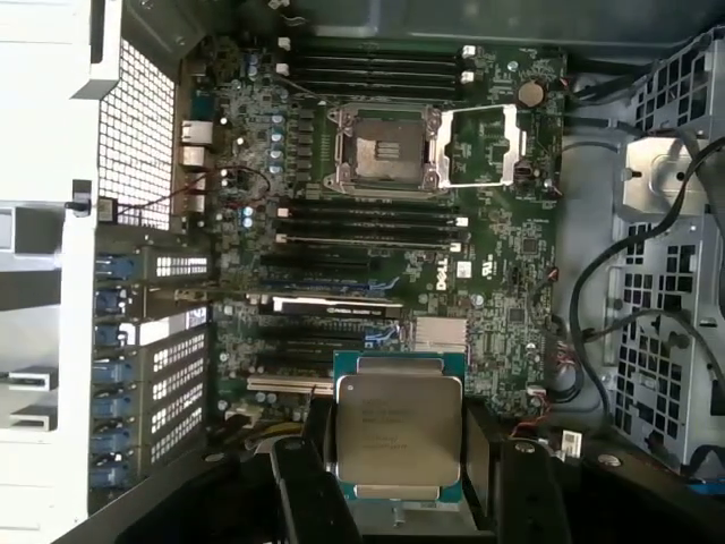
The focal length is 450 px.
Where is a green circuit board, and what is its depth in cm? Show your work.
Position in the image: (459, 249)
Endpoints: (212, 229), (554, 229)
Span in pixels = 554 - 212 = 342 px
Real span: about 28.6 cm
Depth = focal length * real span / span in pixels = 450 * 28.6 / 342 = 37.6 cm
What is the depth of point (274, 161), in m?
0.37
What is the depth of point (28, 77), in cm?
39.8
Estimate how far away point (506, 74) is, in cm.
36.9
